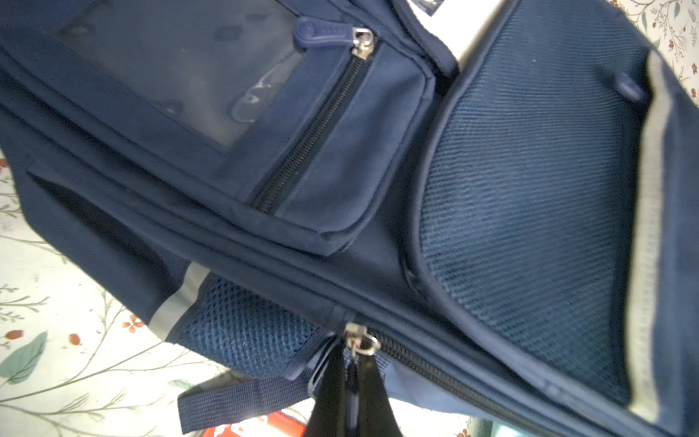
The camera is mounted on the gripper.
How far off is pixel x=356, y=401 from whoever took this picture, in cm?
6.8 centimetres
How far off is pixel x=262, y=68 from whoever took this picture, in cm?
10.4 centimetres
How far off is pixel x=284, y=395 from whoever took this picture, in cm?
18.0 centimetres
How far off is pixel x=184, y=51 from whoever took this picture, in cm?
10.2 centimetres
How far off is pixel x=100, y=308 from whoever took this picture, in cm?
16.8 centimetres
